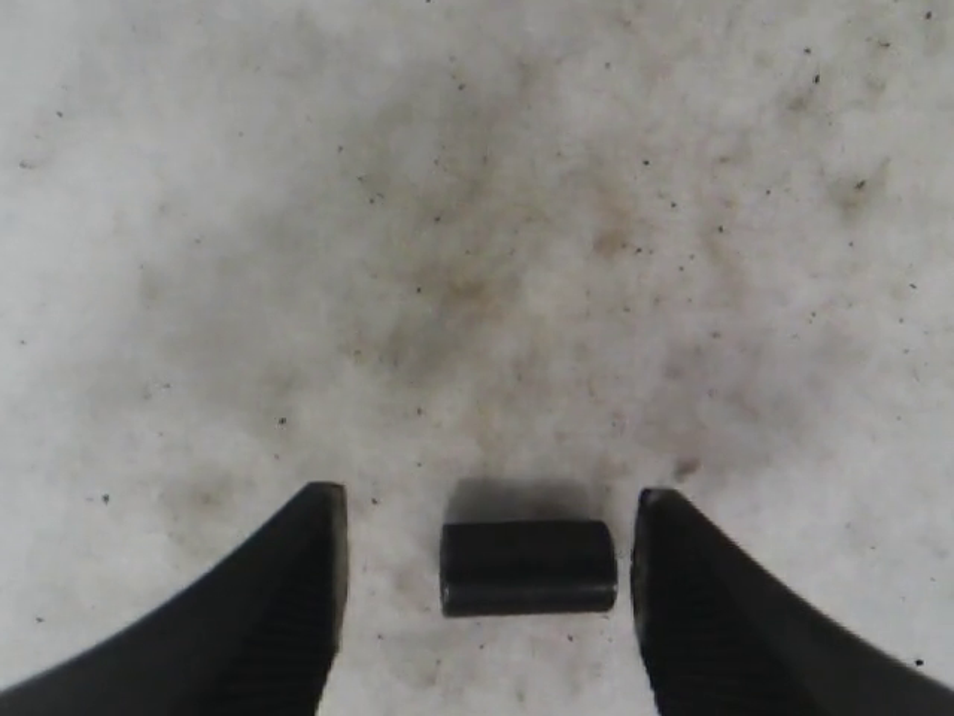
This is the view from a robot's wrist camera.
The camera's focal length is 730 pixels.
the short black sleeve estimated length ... 3.4 centimeters.
